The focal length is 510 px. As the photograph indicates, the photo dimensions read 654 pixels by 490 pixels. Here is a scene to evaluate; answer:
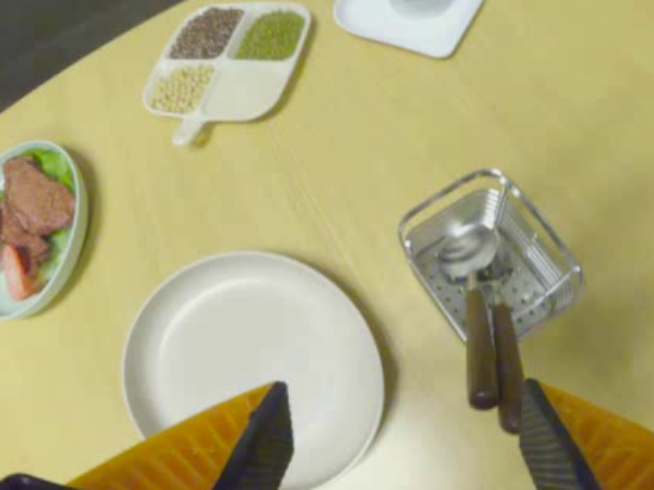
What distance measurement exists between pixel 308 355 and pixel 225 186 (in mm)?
179

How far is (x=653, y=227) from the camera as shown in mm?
324

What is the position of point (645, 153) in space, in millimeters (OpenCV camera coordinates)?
(251, -81, 345)

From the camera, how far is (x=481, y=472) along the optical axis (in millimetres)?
299

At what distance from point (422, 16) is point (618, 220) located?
29.2 cm

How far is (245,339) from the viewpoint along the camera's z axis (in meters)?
0.368

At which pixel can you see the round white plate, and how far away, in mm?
[252, 356], 363 mm

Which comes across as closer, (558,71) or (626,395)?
(626,395)

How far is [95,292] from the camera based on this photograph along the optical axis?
0.425 metres

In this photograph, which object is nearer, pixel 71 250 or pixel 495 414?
pixel 495 414

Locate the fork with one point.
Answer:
(509, 372)

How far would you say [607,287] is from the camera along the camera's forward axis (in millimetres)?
318

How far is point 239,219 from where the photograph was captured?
16.31 inches

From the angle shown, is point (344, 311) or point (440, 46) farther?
point (440, 46)

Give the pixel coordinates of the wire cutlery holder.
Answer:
[494, 253]

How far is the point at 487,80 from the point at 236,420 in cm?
39.2

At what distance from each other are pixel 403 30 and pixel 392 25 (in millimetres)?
14

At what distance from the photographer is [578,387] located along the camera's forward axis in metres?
0.301

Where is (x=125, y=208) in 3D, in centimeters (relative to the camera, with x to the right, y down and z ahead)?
(-18.8, -3.5, 44.8)

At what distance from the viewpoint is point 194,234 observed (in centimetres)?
42.0
